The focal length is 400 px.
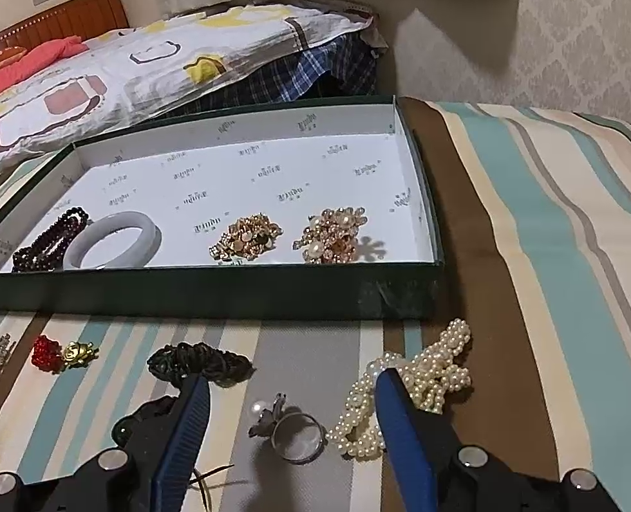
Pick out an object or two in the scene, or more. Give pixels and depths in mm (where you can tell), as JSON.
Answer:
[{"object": "black cord ornament", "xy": [194, 366]}, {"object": "dark red bead bracelet", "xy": [49, 240]}, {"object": "green box", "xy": [187, 292], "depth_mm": 175}, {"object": "pale jade bangle", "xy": [120, 240]}, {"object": "pearl ring", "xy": [290, 427]}]

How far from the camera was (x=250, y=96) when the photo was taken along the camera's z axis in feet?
2.615

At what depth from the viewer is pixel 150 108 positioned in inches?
26.04

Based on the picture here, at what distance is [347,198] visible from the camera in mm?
256

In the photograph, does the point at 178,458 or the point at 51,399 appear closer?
the point at 178,458

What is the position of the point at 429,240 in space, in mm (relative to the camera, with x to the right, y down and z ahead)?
(53, -8, 179)

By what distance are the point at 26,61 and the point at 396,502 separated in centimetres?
238.5

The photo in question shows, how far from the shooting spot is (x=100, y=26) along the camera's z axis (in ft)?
6.593

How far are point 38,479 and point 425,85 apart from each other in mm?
1021

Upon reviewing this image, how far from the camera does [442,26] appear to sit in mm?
756

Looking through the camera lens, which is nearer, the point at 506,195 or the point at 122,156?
the point at 506,195

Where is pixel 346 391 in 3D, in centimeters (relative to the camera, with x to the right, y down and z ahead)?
(1.3, 5.4, 15.2)

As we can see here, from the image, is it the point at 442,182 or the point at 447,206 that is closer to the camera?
the point at 447,206

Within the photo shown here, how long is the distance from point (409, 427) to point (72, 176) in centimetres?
40.4

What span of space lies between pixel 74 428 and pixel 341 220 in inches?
6.71

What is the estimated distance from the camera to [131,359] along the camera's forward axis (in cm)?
17.2

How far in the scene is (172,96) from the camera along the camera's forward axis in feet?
2.231

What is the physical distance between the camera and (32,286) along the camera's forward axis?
186 millimetres
